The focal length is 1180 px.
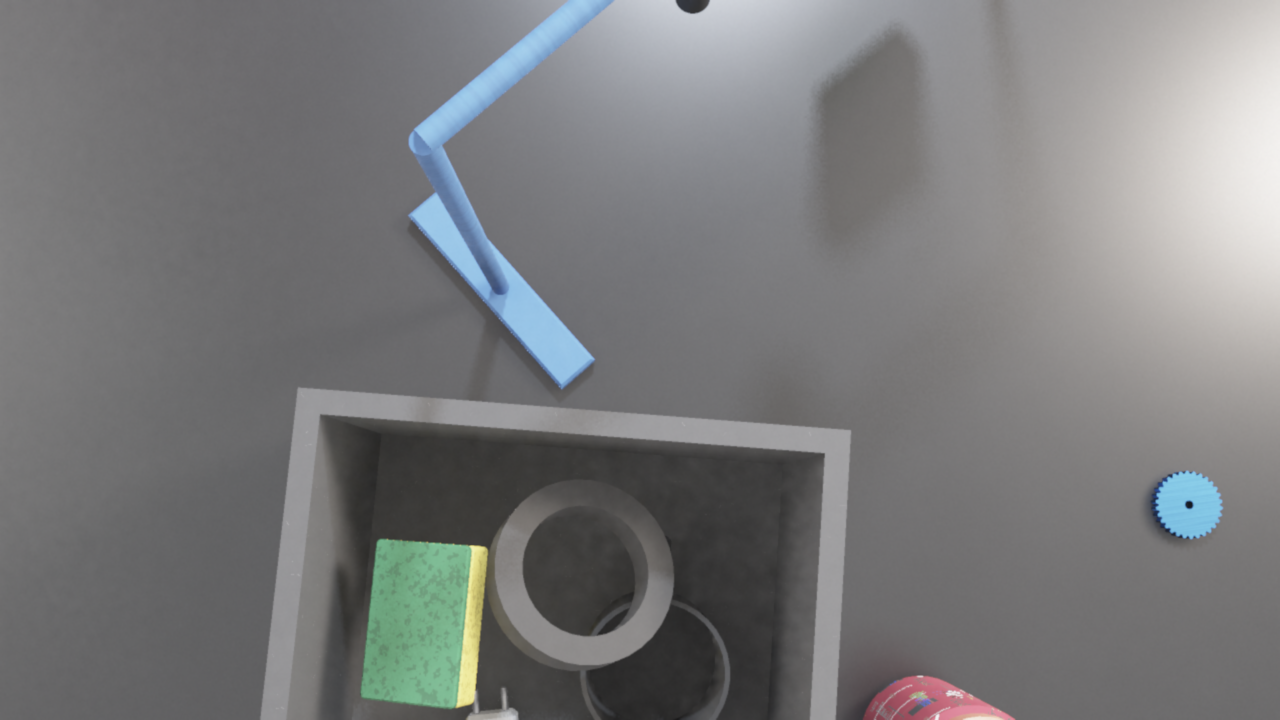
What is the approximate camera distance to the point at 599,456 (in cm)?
80.4

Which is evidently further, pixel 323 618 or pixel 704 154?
pixel 704 154

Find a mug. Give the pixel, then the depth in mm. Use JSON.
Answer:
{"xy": [661, 668], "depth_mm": 783}

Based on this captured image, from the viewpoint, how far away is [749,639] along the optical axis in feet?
2.59

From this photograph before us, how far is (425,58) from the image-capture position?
84.0 centimetres

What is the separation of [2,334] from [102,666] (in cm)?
23.6

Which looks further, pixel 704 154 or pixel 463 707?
pixel 704 154

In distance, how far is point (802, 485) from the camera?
2.331 feet

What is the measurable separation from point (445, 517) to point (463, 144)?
26.0 cm

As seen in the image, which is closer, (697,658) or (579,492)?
(579,492)

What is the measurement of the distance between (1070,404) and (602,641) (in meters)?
0.37

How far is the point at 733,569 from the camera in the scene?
2.612 feet

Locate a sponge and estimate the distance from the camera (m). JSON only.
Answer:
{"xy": [424, 623], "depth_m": 0.663}

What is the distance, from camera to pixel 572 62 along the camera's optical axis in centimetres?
84.2

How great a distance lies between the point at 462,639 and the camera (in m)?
0.66

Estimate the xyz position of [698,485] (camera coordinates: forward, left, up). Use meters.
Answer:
(0.803, -0.040, -0.085)

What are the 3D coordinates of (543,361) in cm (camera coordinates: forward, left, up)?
(80.3, 6.5, -0.1)

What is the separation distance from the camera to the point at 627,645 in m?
0.68

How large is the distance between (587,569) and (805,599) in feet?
0.59
